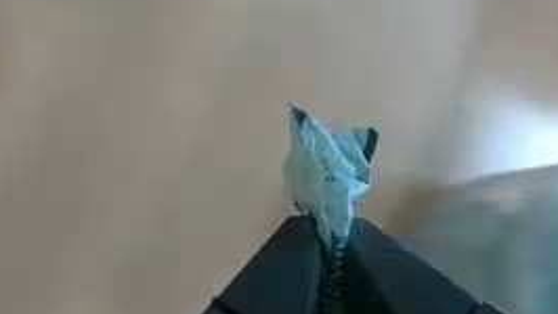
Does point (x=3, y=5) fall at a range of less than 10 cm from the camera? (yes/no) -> no
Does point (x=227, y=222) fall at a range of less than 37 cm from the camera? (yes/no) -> yes
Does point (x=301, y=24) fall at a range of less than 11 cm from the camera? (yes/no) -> no
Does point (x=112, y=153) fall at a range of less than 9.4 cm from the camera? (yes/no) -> no
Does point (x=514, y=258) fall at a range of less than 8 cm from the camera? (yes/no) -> no
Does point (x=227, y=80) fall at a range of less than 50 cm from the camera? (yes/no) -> yes
